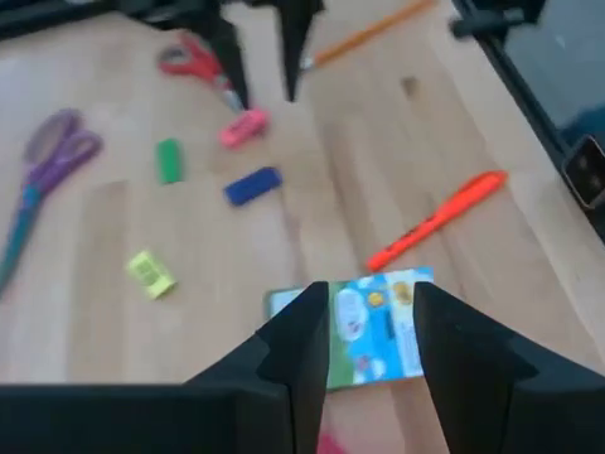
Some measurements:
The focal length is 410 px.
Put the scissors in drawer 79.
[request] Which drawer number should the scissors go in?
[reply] The scissors should go in drawer 79.
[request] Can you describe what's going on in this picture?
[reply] A light wooden table is scattered with small stationery-like items, including scissors, little colored blocks and a long red-orange object. A colorful box with cartoon-like pictures lies near the black jaws at the bottom, and another dark gripper-like device reaches in from the top.
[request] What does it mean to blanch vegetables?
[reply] Boil them briefly, then chill in ice water.
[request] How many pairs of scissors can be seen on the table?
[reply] There are two pairs of scissors on the table.
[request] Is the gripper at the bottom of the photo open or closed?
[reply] The gripper is open, with a gap between its two jaws.
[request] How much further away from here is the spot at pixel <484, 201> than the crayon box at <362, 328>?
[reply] approx. 5.8 cm
